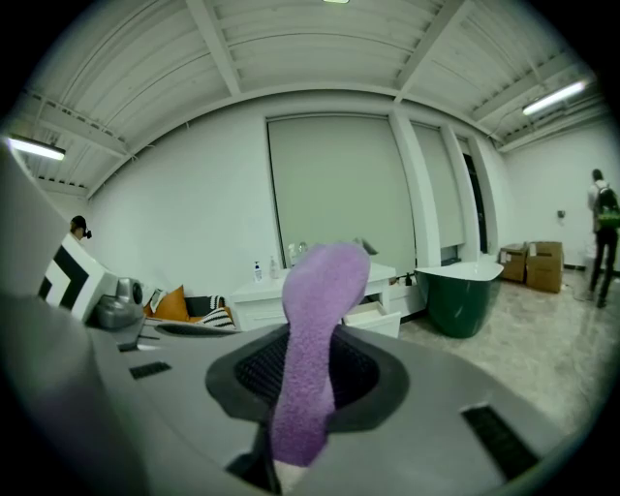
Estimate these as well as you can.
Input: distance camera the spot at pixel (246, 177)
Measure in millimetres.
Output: Measured from the camera, the spot at pixel (246, 177) is 1214 millimetres away.
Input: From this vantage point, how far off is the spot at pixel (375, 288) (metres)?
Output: From the lens, the spot at pixel (375, 288) is about 0.843 metres away.
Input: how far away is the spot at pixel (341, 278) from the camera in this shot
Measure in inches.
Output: The estimated depth of the spot at pixel (341, 278) from the camera is 4.1 inches.
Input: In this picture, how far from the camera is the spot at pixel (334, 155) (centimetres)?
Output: The camera is separated from the spot at pixel (334, 155) by 140.4 centimetres.
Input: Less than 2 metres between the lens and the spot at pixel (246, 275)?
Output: yes
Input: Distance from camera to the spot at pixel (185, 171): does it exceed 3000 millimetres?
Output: no
